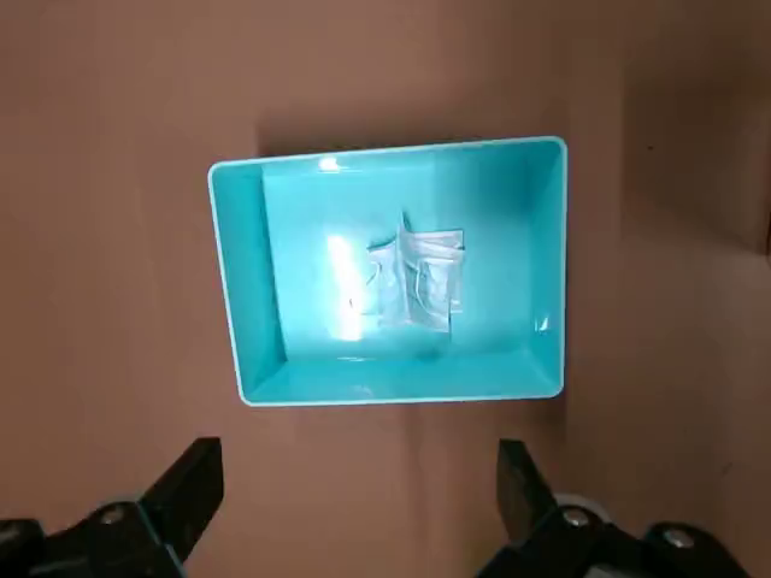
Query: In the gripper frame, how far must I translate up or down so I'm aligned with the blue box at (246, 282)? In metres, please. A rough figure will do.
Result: up 0.02
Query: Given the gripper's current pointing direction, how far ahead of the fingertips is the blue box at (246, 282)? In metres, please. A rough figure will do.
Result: 0.33
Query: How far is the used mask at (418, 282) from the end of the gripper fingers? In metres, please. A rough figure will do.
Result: 0.39
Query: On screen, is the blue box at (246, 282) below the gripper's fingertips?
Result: no
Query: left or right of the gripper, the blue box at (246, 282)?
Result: left
